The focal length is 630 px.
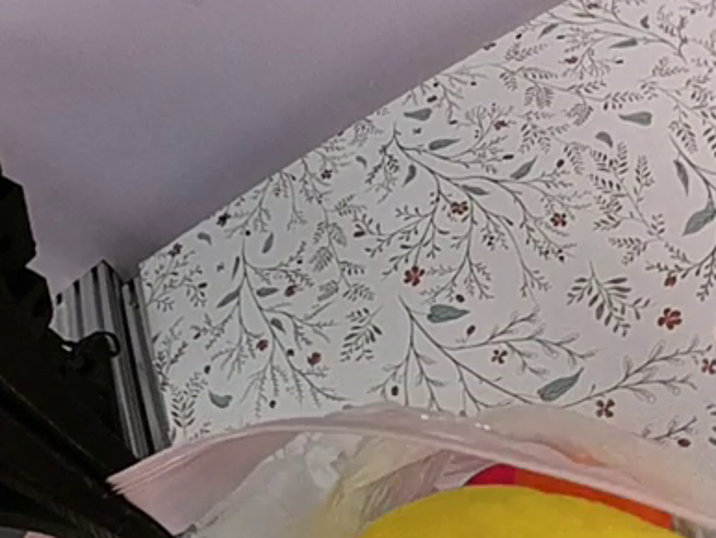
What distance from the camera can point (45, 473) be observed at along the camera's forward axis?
0.095 metres

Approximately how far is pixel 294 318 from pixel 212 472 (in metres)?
0.433

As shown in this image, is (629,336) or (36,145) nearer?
(629,336)

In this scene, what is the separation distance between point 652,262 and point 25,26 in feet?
1.939

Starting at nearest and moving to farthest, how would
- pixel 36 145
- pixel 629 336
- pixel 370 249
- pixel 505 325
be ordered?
1. pixel 629 336
2. pixel 505 325
3. pixel 370 249
4. pixel 36 145

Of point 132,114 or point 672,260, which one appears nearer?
point 672,260

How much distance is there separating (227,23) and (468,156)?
0.924 ft

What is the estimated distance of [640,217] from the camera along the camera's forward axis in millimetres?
456

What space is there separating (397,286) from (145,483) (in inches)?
16.52

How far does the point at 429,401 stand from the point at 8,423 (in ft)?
1.209

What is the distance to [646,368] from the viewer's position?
0.386m

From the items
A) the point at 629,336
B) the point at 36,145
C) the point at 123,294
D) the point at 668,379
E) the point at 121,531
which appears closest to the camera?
the point at 121,531

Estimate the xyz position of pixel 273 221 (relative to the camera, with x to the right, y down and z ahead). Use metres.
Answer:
(-0.085, -0.048, 0.631)

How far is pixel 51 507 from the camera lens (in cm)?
9.8

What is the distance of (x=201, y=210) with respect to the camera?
28.77 inches

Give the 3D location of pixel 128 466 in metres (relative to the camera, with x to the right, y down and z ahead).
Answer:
(-0.041, 0.035, 0.104)

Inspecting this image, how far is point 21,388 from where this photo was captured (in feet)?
0.326

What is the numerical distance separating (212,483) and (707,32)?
645 millimetres

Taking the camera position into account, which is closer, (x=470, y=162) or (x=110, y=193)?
(x=470, y=162)

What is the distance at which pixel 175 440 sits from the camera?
50.9 cm

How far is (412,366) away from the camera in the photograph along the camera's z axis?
46.3 cm

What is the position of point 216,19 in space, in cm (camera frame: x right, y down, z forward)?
(-14.4, -25.5, 60.2)

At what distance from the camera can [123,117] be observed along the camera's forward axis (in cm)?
62.4
